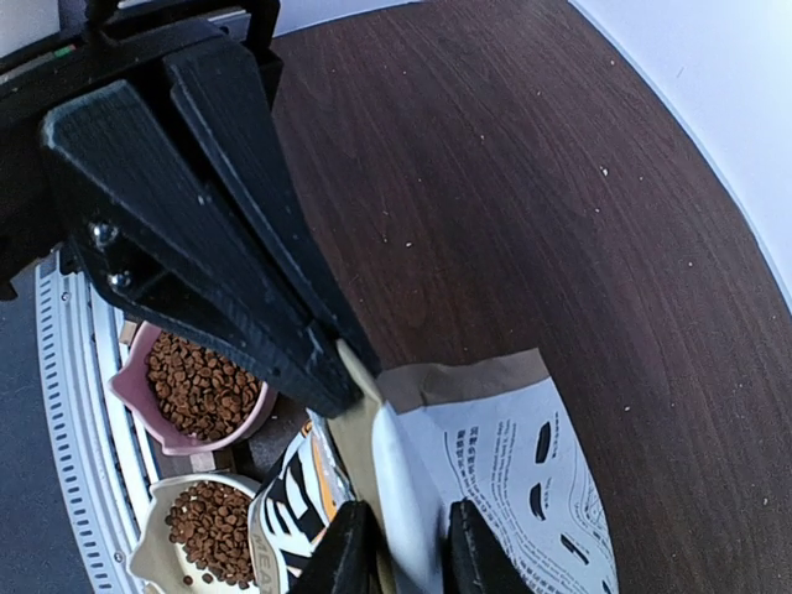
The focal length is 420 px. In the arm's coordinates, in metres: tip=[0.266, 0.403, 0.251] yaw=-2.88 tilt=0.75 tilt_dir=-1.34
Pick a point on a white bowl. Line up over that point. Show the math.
White bowl: pixel (157, 559)
Going straight down, the gripper lands at: (409, 519)
Offset right in the picture ≈ -0.191 m
Offset up in the picture ≈ -0.092 m
Picture right, in the arm's axes = (cos(yaw), sin(yaw)) = (cos(-2.88), sin(-2.88)) = (-0.966, -0.259)
Picture up, in the arm's axes = (-sin(yaw), cos(yaw)) = (0.259, -0.966)
Move = offset right × picture right + offset up × picture up = -0.191 × (-0.966, -0.259) + (-0.092) × (0.259, -0.966) = (0.161, 0.138) m
Target = tip + move = (0.266, 0.403) + (0.161, 0.138) = (0.427, 0.541) m
Distance to move = √(0.161² + 0.138²) = 0.212 m
Lined up before the move (within 0.02 m)? 0.212 ≥ 0.02, so no
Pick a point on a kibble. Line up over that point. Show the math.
Kibble: pixel (207, 395)
Going straight down, the gripper lands at: (409, 519)
Offset right in the picture ≈ -0.143 m
Offset up in the picture ≈ 0.047 m
Picture right, in the arm's axes = (cos(yaw), sin(yaw)) = (cos(-2.88), sin(-2.88)) = (-0.966, -0.259)
Picture up, in the arm's axes = (-sin(yaw), cos(yaw)) = (0.259, -0.966)
Move = offset right × picture right + offset up × picture up = -0.143 × (-0.966, -0.259) + 0.047 × (0.259, -0.966) = (0.150, -0.008) m
Target = tip + move = (0.266, 0.403) + (0.150, -0.008) = (0.416, 0.395) m
Distance to move = √(0.150² + (-0.008)²) = 0.150 m
Lined up before the move (within 0.02 m)? 0.150 ≥ 0.02, so no
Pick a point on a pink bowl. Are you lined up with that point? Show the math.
Pink bowl: pixel (128, 384)
Going straight down, the gripper lands at: (409, 519)
Offset right in the picture ≈ -0.212 m
Offset up in the picture ≈ 0.050 m
Picture right, in the arm's axes = (cos(yaw), sin(yaw)) = (cos(-2.88), sin(-2.88)) = (-0.966, -0.259)
Picture up, in the arm's axes = (-sin(yaw), cos(yaw)) = (0.259, -0.966)
Move = offset right × picture right + offset up × picture up = -0.212 × (-0.966, -0.259) + 0.050 × (0.259, -0.966) = (0.218, 0.007) m
Target = tip + move = (0.266, 0.403) + (0.218, 0.007) = (0.484, 0.410) m
Distance to move = √(0.218² + 0.007²) = 0.218 m
Lined up (within 0.02 m)? 0.218 ≥ 0.02, so no
